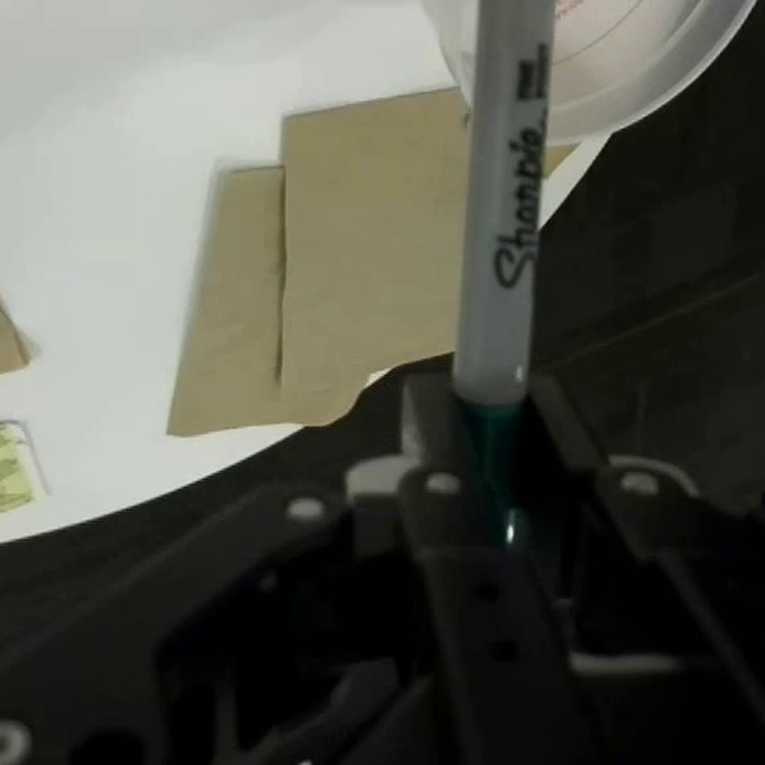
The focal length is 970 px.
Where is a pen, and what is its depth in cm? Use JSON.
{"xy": [507, 190], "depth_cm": 14.7}
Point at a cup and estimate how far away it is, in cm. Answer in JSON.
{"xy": [662, 5], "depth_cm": 27.6}
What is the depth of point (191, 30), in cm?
34.0
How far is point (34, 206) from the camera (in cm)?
37.0
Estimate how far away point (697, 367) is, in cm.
234.0
